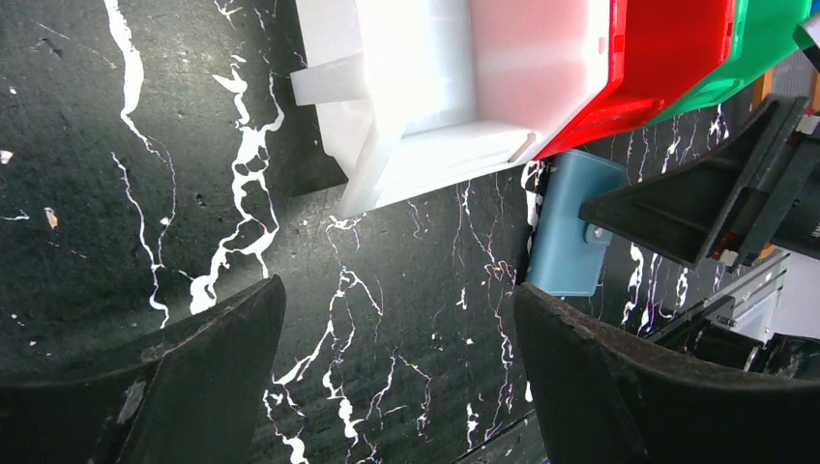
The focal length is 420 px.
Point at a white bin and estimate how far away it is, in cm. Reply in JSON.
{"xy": [445, 82], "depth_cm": 23.3}
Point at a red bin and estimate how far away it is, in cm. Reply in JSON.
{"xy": [670, 36], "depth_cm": 25.7}
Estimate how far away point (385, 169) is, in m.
0.159
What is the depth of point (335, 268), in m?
0.223
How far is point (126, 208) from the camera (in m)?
0.165
